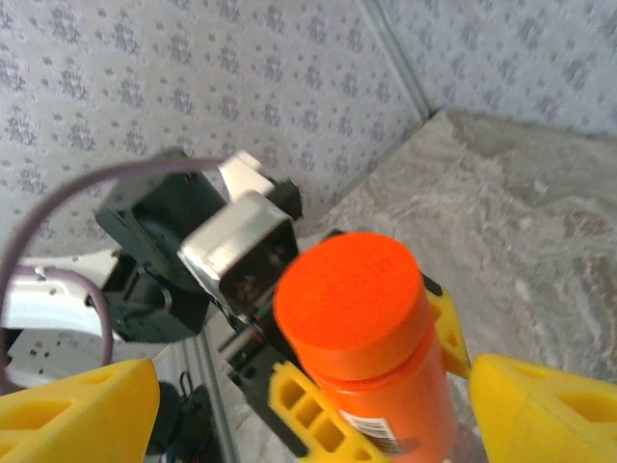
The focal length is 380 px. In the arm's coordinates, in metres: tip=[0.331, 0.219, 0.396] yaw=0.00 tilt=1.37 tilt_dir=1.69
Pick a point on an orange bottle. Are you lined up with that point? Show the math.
Orange bottle: pixel (352, 313)
Where the gripper would land if lowered vertically: below the image
Error right in the image ≈ 0.008 m
Error up in the image ≈ 0.023 m
Image right, in the arm's axes = (cos(yaw), sin(yaw)) = (cos(0.00), sin(0.00)) = (1.000, 0.000)
Image up, in the arm's axes = (-sin(yaw), cos(yaw)) = (0.000, 1.000)
Move = error right · image right + error up · image up = 0.008 · (1.000, 0.000) + 0.023 · (0.000, 1.000) = (0.008, 0.023) m
New position = tip + move = (0.331, 0.219) + (0.008, 0.023) = (0.339, 0.242) m
Length of the move = √(0.008² + 0.023²) = 0.024 m
Lined up (within 0.02 m)? 0.024 ≥ 0.02, so no
